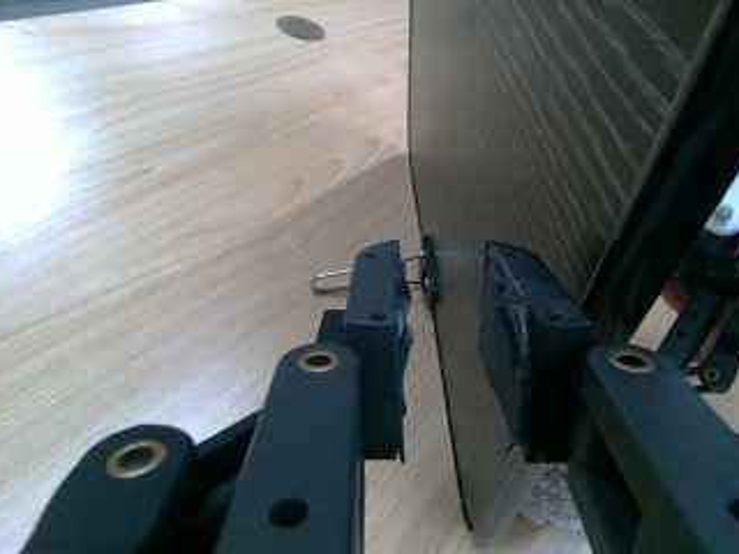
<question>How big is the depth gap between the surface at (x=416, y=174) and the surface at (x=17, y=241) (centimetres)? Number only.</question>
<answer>10.4</answer>
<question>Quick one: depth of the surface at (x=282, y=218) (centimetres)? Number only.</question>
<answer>32.7</answer>
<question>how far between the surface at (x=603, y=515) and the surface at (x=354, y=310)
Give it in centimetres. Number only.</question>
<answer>4.8</answer>
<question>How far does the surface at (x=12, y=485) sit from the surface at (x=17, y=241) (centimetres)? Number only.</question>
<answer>12.8</answer>
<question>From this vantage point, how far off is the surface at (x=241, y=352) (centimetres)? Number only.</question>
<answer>25.8</answer>
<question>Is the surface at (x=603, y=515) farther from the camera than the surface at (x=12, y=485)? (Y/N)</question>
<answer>N</answer>
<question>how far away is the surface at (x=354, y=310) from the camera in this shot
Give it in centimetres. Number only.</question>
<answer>8.7</answer>
